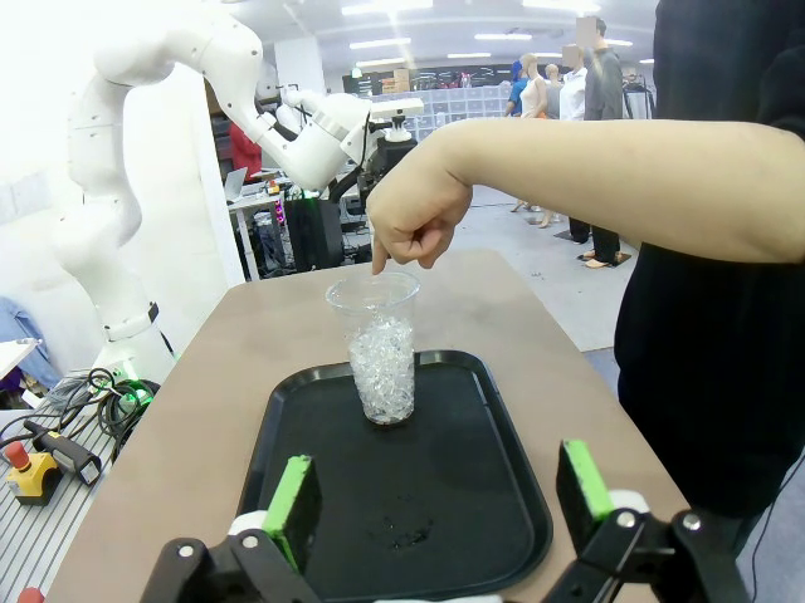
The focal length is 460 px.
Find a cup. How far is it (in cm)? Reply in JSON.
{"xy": [367, 327], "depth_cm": 41.9}
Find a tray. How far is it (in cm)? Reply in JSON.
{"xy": [434, 511], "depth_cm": 35.2}
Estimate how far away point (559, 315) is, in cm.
268.3
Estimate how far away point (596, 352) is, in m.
2.260
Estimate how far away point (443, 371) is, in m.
0.544
